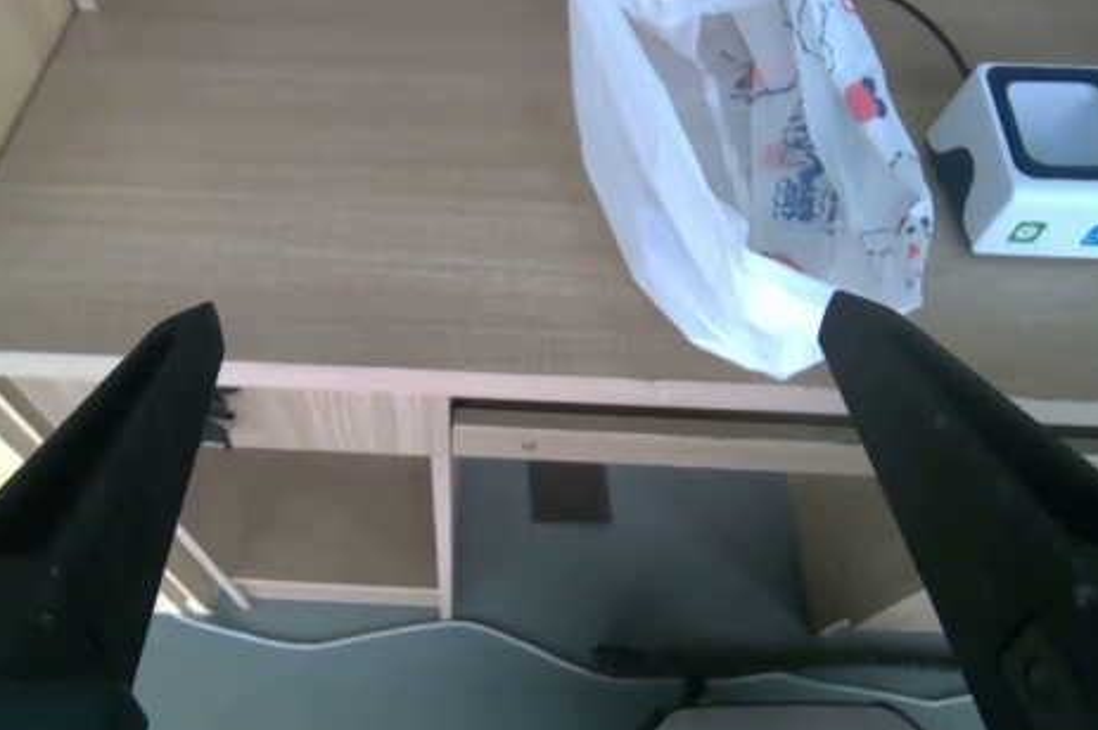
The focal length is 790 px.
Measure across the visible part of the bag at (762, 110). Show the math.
Physical size ≈ 18.6 cm
Endpoints: (589, 181), (881, 63)
Size in the image = √((881 - 589)² + (181 - 63)²) = 315 px
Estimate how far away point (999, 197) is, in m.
0.463
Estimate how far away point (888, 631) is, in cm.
95.1
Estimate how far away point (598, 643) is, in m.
1.024
